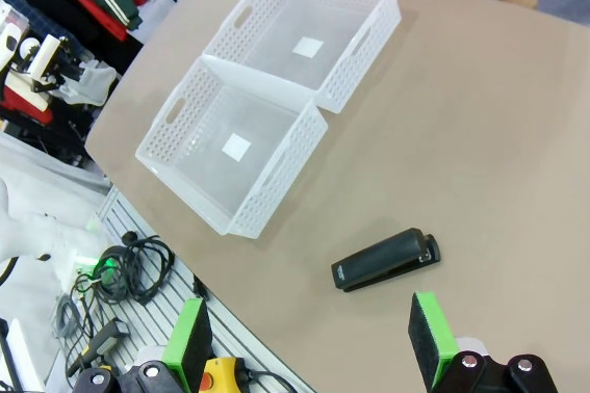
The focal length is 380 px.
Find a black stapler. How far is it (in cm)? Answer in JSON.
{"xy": [386, 259], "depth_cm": 38.2}
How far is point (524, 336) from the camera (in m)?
0.33
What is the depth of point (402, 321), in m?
0.40
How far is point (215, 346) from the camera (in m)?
0.67
